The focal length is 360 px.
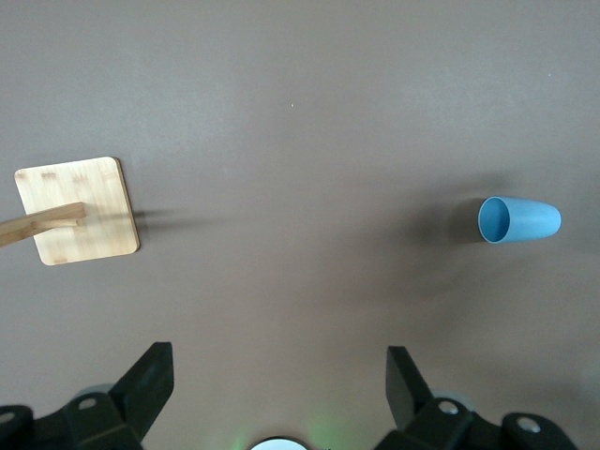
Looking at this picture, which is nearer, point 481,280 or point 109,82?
point 109,82

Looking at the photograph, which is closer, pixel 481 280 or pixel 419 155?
pixel 419 155

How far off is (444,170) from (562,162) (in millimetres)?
211

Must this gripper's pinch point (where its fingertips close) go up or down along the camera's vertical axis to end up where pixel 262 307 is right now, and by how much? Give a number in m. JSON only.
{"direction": "down", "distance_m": 0.077}

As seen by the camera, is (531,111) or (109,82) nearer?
(109,82)

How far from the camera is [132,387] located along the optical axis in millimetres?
117

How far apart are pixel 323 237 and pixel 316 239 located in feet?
0.044

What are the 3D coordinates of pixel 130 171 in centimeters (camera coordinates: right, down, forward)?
(-27.8, -9.4, 58.3)

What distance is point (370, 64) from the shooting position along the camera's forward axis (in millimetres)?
571

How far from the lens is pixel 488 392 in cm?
72.0

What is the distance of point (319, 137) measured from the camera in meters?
0.591

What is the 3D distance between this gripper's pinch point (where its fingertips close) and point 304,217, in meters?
0.462

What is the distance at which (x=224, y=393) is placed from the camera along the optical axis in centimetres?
68.3

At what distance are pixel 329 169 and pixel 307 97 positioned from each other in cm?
11.8

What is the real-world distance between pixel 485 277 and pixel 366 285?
223 millimetres

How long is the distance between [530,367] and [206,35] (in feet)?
2.752

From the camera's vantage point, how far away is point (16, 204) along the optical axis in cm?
58.3

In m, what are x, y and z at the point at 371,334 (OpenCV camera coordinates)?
(0.128, 0.196, 0.675)

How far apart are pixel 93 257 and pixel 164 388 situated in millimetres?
540

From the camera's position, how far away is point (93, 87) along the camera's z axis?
553mm

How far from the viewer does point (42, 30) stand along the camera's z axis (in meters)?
0.532

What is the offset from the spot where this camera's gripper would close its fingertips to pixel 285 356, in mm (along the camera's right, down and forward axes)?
(-22, 175, 509)

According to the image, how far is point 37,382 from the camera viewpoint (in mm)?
653

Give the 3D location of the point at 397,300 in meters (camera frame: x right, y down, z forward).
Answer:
(0.174, 0.130, 0.663)

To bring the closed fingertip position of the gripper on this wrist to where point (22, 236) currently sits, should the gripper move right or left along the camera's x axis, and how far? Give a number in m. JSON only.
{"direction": "left", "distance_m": 0.327}
